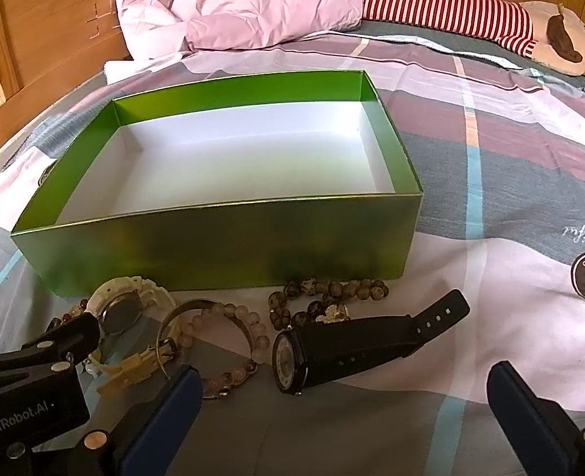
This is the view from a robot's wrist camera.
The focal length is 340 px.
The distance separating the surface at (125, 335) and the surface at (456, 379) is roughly 0.21 m.
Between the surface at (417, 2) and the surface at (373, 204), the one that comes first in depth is the surface at (373, 204).
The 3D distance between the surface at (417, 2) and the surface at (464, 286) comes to 0.96 m.
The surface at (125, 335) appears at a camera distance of 0.21 m.
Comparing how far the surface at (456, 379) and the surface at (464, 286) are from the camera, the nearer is the surface at (456, 379).
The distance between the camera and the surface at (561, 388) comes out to 0.15 m.
